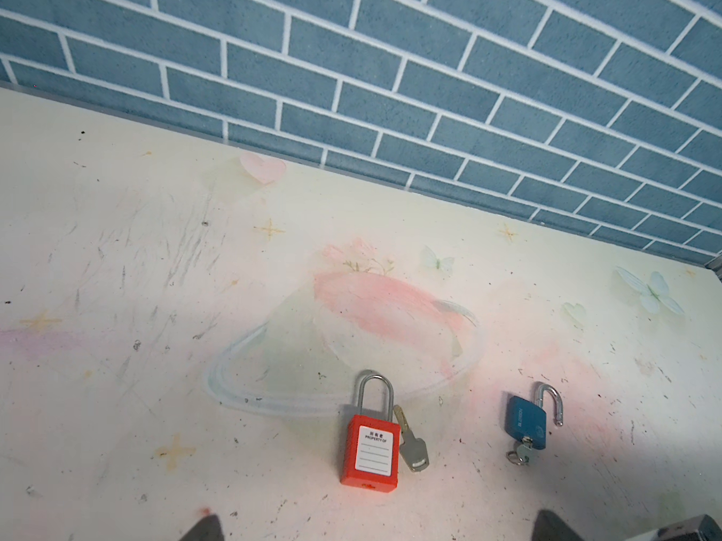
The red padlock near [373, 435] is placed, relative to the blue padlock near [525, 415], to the left in this shot.
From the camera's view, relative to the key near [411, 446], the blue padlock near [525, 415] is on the right.
